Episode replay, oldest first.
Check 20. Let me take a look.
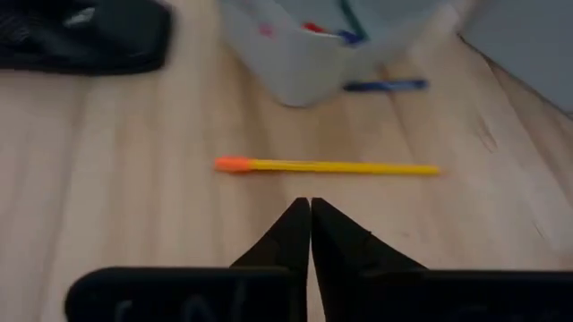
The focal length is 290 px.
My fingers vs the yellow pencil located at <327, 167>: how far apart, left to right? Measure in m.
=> Lining my fingers up with the yellow pencil located at <327, 167> takes a sideways move of 0.019 meters to the right.
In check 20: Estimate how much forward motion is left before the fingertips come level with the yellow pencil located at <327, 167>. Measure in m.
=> Counting only the direction the gripper points, the yellow pencil located at <327, 167> is ahead of the jaw tips by 0.108 meters.
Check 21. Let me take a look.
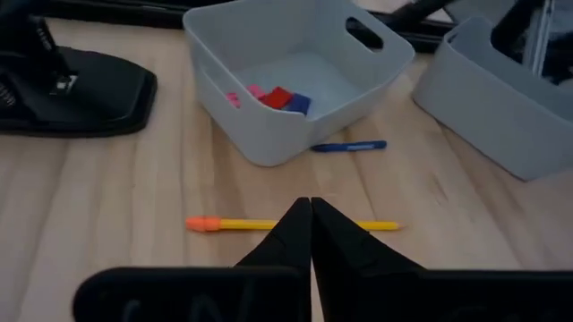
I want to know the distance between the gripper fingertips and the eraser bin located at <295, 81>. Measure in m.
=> Measured at the fingertips, my distance to the eraser bin located at <295, 81> is 0.263 meters.
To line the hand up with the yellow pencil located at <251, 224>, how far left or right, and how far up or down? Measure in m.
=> For a straight-on approach to the yellow pencil located at <251, 224>, shift the end effector 0.040 meters to the left and 0.068 meters down.
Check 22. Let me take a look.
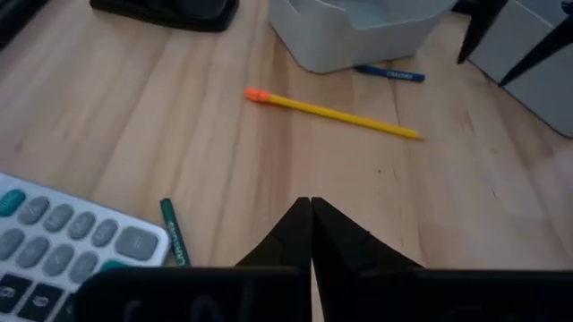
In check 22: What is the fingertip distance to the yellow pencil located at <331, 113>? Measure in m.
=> Measured from the fingertips, the yellow pencil located at <331, 113> is 0.194 meters away.
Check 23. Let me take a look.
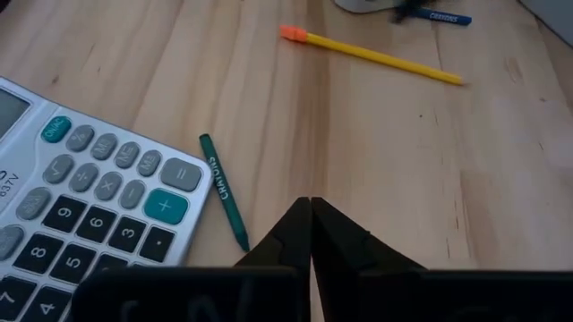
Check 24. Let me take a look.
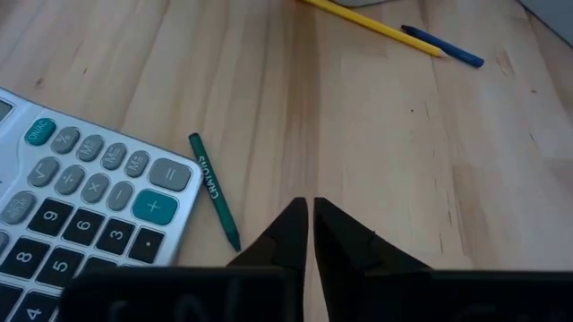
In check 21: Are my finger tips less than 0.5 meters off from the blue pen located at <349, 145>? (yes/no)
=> Yes
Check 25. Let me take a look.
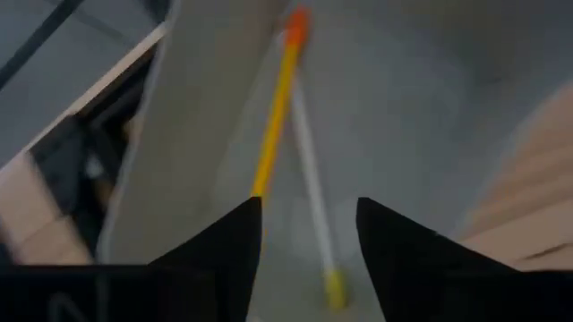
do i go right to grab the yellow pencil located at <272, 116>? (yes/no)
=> No
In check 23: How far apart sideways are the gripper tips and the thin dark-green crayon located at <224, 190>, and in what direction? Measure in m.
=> The lateral offset of the thin dark-green crayon located at <224, 190> from the gripper fingertips is 0.053 meters to the left.
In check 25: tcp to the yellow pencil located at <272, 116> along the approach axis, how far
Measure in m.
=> Depth-wise, along the approach, the yellow pencil located at <272, 116> lies in front of the fingers by 0.089 meters.
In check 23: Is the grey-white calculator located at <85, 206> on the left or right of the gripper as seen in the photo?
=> Measured against the claw, the grey-white calculator located at <85, 206> lies left.
